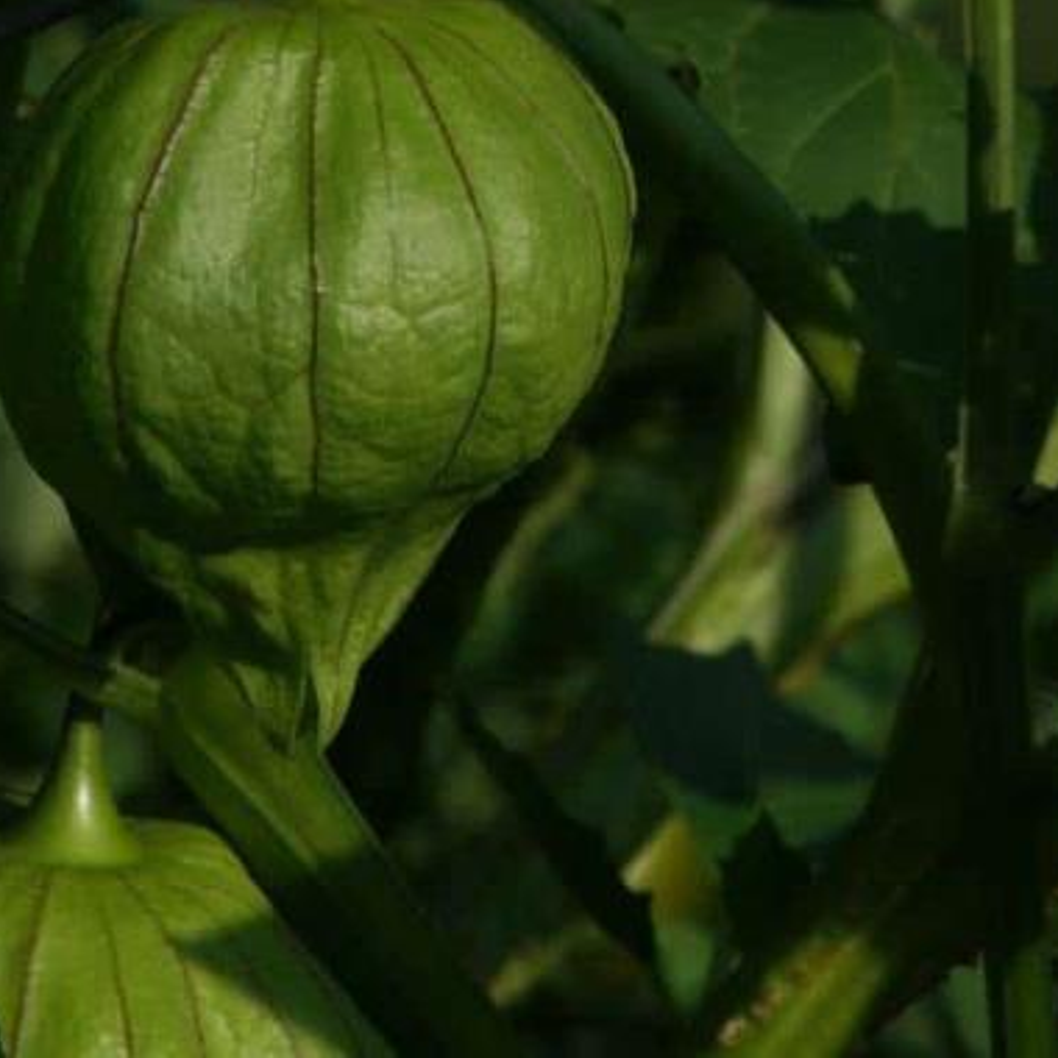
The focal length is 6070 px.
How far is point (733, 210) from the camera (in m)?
0.413
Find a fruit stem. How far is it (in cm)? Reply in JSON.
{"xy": [76, 803], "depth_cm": 41.7}
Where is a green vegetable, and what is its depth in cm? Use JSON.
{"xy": [304, 304], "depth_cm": 37.1}
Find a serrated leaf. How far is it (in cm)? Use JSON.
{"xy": [875, 146], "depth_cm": 48.3}
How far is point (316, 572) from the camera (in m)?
0.385
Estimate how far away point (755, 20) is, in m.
0.497
